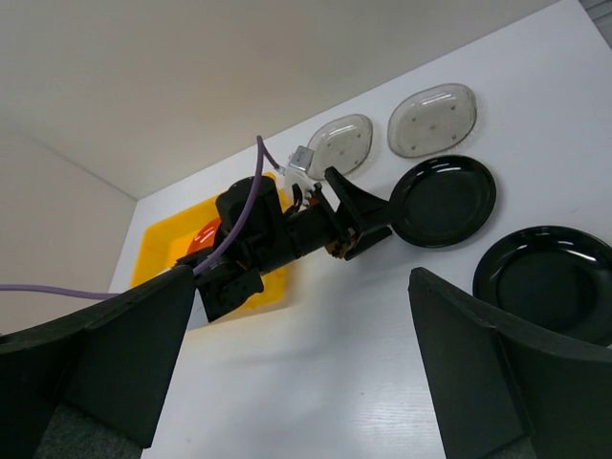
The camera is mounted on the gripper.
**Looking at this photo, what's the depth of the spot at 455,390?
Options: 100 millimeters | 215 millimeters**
100 millimeters

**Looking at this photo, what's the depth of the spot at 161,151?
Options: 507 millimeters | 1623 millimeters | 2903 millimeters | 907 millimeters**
907 millimeters

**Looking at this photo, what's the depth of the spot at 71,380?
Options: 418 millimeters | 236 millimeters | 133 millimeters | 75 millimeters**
75 millimeters

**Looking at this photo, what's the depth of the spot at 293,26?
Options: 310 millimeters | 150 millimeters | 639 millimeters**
639 millimeters

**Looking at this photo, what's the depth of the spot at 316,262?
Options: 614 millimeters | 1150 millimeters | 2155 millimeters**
614 millimeters

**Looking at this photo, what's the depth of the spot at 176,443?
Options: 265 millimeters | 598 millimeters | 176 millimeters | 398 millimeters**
598 millimeters

